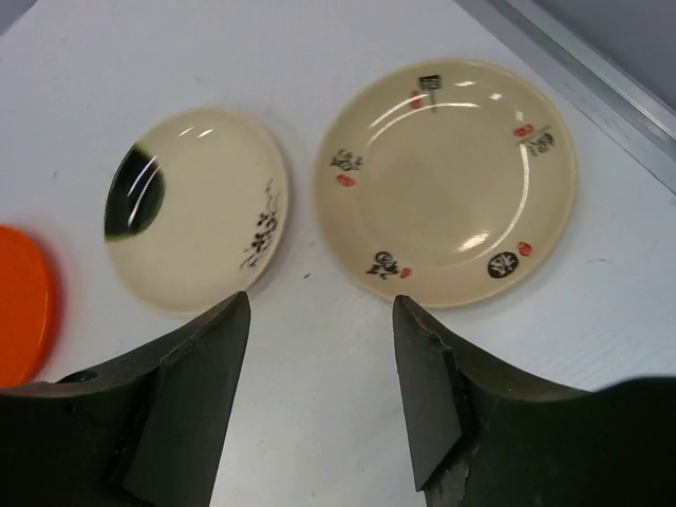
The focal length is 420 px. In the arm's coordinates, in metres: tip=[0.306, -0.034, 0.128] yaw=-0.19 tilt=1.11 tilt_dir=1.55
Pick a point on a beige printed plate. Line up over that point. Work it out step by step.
Beige printed plate: at (448, 179)
Where the gripper would land: (384, 320)
Error right in the picture ~ 0.042 m
Error up in the picture ~ 0.085 m
Picture right, in the arm's axes = (cos(yaw), sin(yaw)) = (cos(-0.19), sin(-0.19)) = (0.982, -0.189)
Picture up, in the arm's axes = (-sin(yaw), cos(yaw)) = (0.189, 0.982)
Move = error right * picture right + error up * picture up = 0.042 * (0.982, -0.189) + 0.085 * (0.189, 0.982) = (0.057, 0.076) m
New position = tip + move = (0.306, -0.034) + (0.057, 0.076) = (0.363, 0.042) m
Length of the move = sqrt(0.057**2 + 0.076**2) = 0.095 m
Lined up before the move (within 0.02 m)? 0.095 >= 0.02, so no
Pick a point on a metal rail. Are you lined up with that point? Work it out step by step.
Metal rail: at (592, 63)
Where the gripper would land: (384, 320)
Error right in the picture ~ 0.132 m
Error up in the picture ~ 0.158 m
Picture right, in the arm's axes = (cos(yaw), sin(yaw)) = (cos(-0.19), sin(-0.19)) = (0.982, -0.189)
Picture up, in the arm's axes = (-sin(yaw), cos(yaw)) = (0.189, 0.982)
Move = error right * picture right + error up * picture up = 0.132 * (0.982, -0.189) + 0.158 * (0.189, 0.982) = (0.159, 0.130) m
New position = tip + move = (0.306, -0.034) + (0.159, 0.130) = (0.465, 0.096) m
Length of the move = sqrt(0.159**2 + 0.130**2) = 0.205 m
Lined up (within 0.02 m)? 0.205 >= 0.02, so no
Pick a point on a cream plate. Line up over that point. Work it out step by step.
Cream plate: at (196, 222)
Where the gripper would land: (384, 320)
Error right in the picture ~ -0.136 m
Error up in the picture ~ 0.072 m
Picture right, in the arm's axes = (cos(yaw), sin(yaw)) = (cos(-0.19), sin(-0.19)) = (0.982, -0.189)
Picture up, in the arm's axes = (-sin(yaw), cos(yaw)) = (0.189, 0.982)
Move = error right * picture right + error up * picture up = -0.136 * (0.982, -0.189) + 0.072 * (0.189, 0.982) = (-0.120, 0.096) m
New position = tip + move = (0.306, -0.034) + (-0.120, 0.096) = (0.186, 0.062) m
Length of the move = sqrt((-0.120)**2 + 0.096**2) = 0.154 m
Lined up before the move (within 0.02 m)? 0.154 >= 0.02, so no
